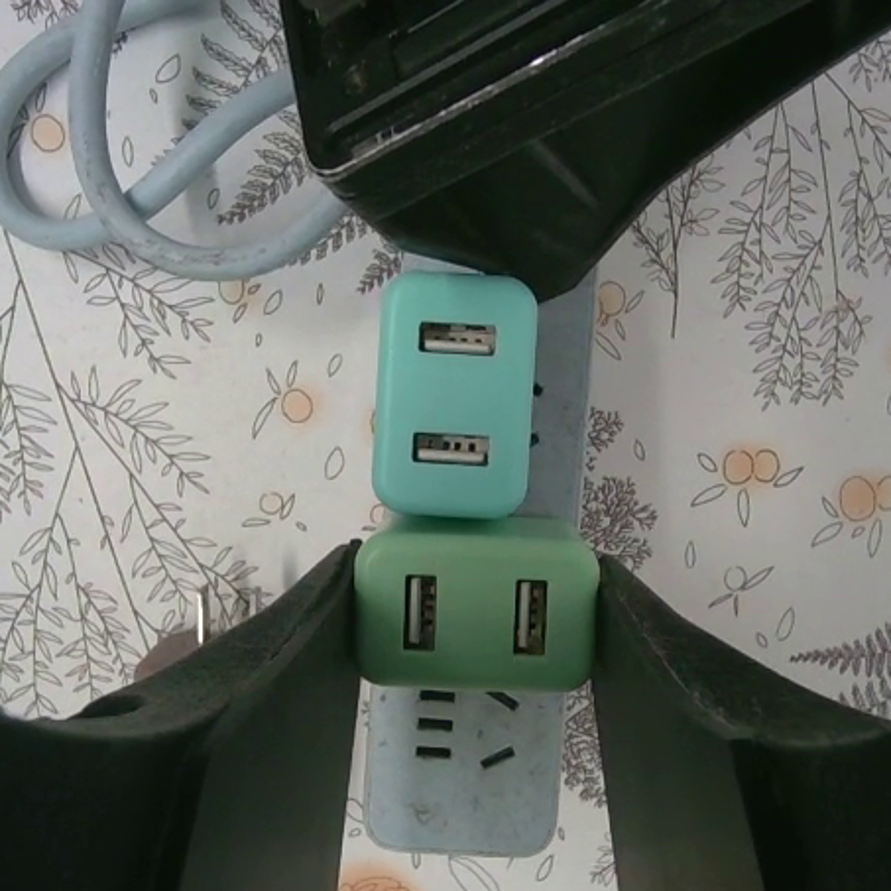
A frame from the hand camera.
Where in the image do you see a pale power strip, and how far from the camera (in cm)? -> x=455, y=799, 17.0 cm
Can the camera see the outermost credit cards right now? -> Nope.
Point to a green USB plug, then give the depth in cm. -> x=476, y=618, 12.4 cm
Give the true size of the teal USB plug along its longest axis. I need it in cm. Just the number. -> 3.8
